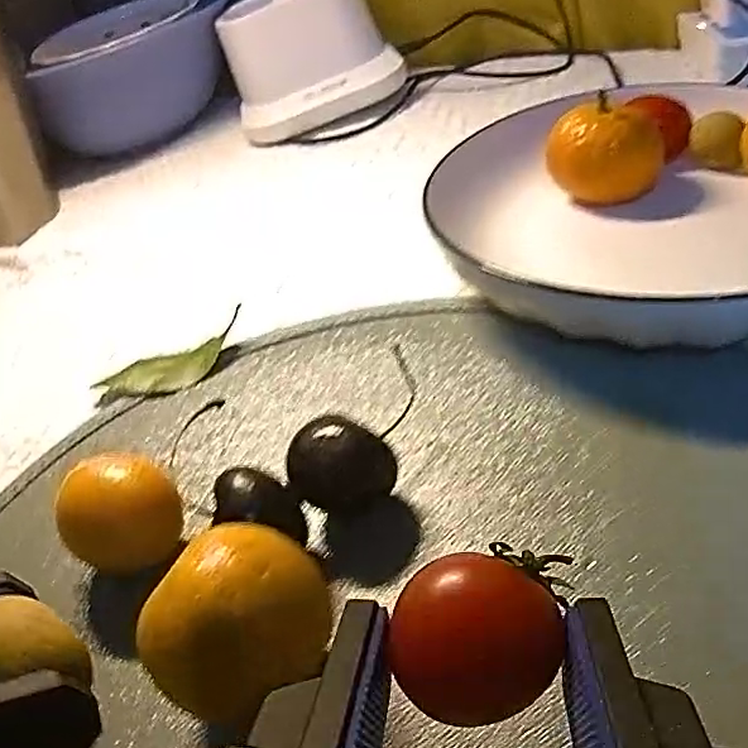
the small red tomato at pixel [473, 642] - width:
2.6 cm
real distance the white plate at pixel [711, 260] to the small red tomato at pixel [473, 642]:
18.4 cm
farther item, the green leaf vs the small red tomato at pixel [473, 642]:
the green leaf
